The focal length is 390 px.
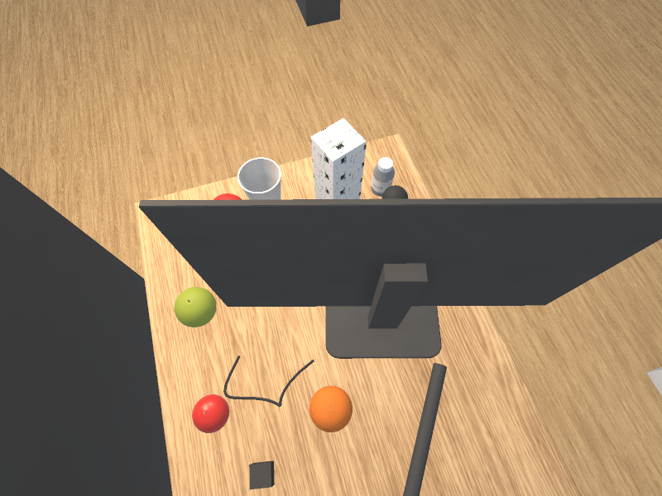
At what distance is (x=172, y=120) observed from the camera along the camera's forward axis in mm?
2150

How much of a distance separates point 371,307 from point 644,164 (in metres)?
2.098

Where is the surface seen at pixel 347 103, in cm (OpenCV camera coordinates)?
(9.5, -81.1, 219.1)

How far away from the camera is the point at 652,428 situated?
1.495 metres

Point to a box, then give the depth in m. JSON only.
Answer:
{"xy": [338, 161], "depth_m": 0.679}

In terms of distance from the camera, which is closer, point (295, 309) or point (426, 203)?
point (426, 203)

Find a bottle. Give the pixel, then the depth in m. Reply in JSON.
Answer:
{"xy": [382, 176], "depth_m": 0.822}

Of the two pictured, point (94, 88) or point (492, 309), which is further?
point (94, 88)

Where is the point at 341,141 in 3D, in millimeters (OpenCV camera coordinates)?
(18, -187, 686)

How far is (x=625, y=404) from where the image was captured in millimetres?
1531

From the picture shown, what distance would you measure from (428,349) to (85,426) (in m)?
0.655

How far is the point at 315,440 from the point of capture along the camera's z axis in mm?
680

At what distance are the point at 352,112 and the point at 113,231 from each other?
4.507 feet

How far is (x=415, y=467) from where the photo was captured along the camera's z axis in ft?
2.102

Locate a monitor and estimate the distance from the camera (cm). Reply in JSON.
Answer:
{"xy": [398, 256], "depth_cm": 49.9}

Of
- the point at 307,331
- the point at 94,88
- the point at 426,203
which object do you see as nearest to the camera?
the point at 426,203

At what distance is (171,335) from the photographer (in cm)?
75.8

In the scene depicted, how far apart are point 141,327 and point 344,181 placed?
75.4 cm

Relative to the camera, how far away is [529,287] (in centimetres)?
61.0

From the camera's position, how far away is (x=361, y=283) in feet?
1.937
